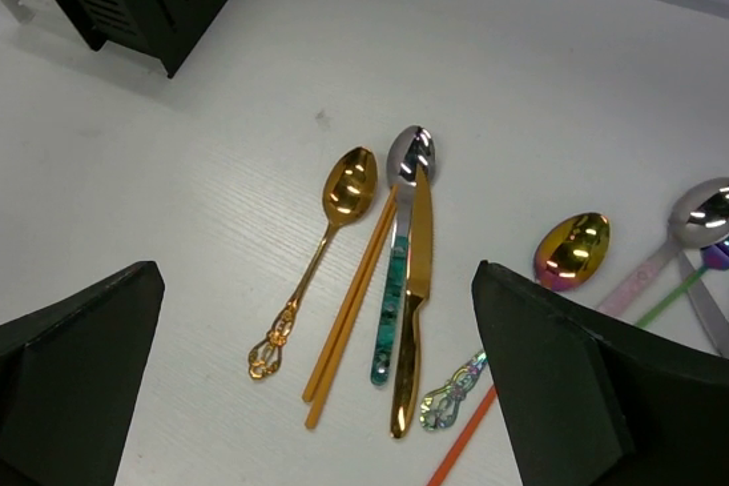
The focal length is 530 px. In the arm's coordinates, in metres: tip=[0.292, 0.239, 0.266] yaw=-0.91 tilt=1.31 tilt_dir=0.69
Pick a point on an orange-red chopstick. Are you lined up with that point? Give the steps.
Orange-red chopstick: at (452, 456)
Where the gripper would land if lowered vertically: (359, 387)
Gap right in the image ≈ 0.062 m
Gap up in the image ≈ -0.047 m
Image right, in the arm's axes = (cos(yaw), sin(yaw)) = (cos(-0.91), sin(-0.91)) = (0.614, -0.790)
Image up, in the arm's axes = (-sin(yaw), cos(yaw)) = (0.790, 0.614)
Move = gap right * image right + gap up * image up = 0.062 * (0.614, -0.790) + (-0.047) * (0.790, 0.614) = (0.001, -0.078) m
Goal = tip + move = (0.292, 0.239) + (0.001, -0.078) = (0.293, 0.161) m
Distance to move = sqrt(0.001^2 + (-0.078)^2) = 0.078 m
Lined up (within 0.02 m)? 0.078 >= 0.02, so no
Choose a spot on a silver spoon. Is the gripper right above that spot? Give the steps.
Silver spoon: at (704, 209)
Where the gripper would land if lowered vertically: (359, 387)
Gap right in the image ≈ 0.262 m
Gap up in the image ≈ 0.118 m
Image right, in the arm's axes = (cos(yaw), sin(yaw)) = (cos(-0.91), sin(-0.91)) = (0.614, -0.790)
Image up, in the arm's axes = (-sin(yaw), cos(yaw)) = (0.790, 0.614)
Move = gap right * image right + gap up * image up = 0.262 * (0.614, -0.790) + 0.118 * (0.790, 0.614) = (0.254, -0.135) m
Goal = tip + move = (0.292, 0.239) + (0.254, -0.135) = (0.546, 0.104) m
Distance to move = sqrt(0.254^2 + (-0.135)^2) = 0.288 m
Lined up (within 0.02 m)? 0.288 >= 0.02, so no
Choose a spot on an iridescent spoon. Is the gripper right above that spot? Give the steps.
Iridescent spoon: at (572, 249)
Where the gripper would land if lowered vertically: (359, 387)
Gap right in the image ≈ 0.161 m
Gap up in the image ≈ 0.089 m
Image right, in the arm's axes = (cos(yaw), sin(yaw)) = (cos(-0.91), sin(-0.91)) = (0.614, -0.790)
Image up, in the arm's axes = (-sin(yaw), cos(yaw)) = (0.790, 0.614)
Move = gap right * image right + gap up * image up = 0.161 * (0.614, -0.790) + 0.089 * (0.790, 0.614) = (0.169, -0.073) m
Goal = tip + move = (0.292, 0.239) + (0.169, -0.073) = (0.461, 0.166) m
Distance to move = sqrt(0.169^2 + (-0.073)^2) = 0.184 m
Lined up (within 0.02 m)? 0.184 >= 0.02, so no
